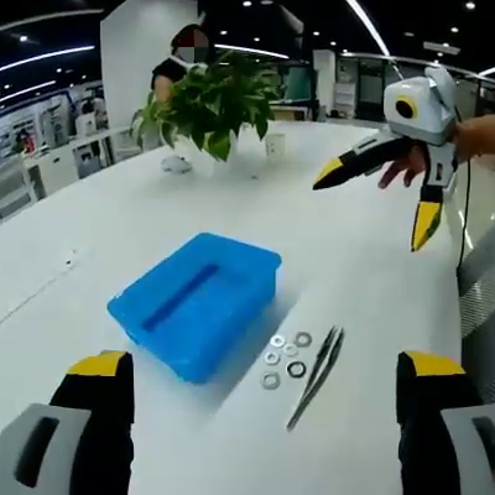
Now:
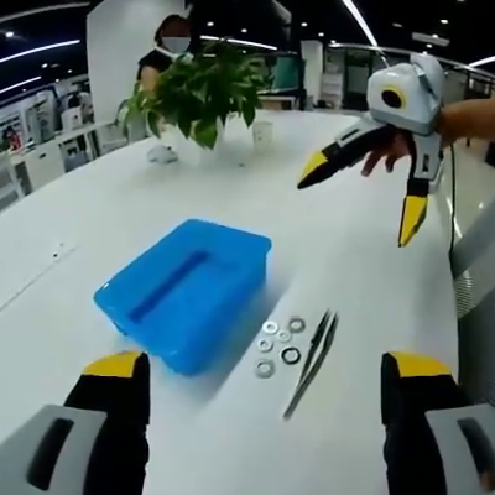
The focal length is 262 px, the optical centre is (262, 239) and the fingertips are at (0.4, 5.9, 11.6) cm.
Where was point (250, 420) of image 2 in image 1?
[255, 429]
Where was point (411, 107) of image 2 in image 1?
[423, 117]
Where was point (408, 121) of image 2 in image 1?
[422, 132]
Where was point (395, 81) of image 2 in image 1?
[408, 92]
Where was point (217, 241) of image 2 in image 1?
[228, 255]
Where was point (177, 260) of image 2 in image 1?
[190, 272]
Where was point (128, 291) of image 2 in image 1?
[141, 301]
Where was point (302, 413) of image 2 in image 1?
[306, 423]
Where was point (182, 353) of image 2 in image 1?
[193, 362]
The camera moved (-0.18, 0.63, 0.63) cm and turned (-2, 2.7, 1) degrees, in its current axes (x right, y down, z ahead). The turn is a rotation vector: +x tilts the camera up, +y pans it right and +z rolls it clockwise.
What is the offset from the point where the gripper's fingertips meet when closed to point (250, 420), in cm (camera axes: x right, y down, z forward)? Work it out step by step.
Same point in image 1: (255, 429)
Lens distortion: too large to triangulate
Estimated depth ≈ 17.2 cm
Right of the camera ≈ -1.0 cm
Down from the camera ≈ 14.4 cm
Offset = (right, down, depth) - fingertips = (-1.0, 14.4, 17.2) - (0.4, 5.9, 11.6) = (-1.4, 8.5, 5.6) cm
Between the fingers? no
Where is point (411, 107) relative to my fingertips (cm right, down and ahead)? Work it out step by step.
Same point in image 1: (423, 117)
Lens distortion: too large to triangulate
Estimated depth ≈ 20.3 cm
Right of the camera ≈ 14.6 cm
Down from the camera ≈ -13.0 cm
Offset = (right, down, depth) - fingertips = (14.6, -13.0, 20.3) - (0.4, 5.9, 11.6) = (14.2, -18.9, 8.7) cm
Between the fingers? no
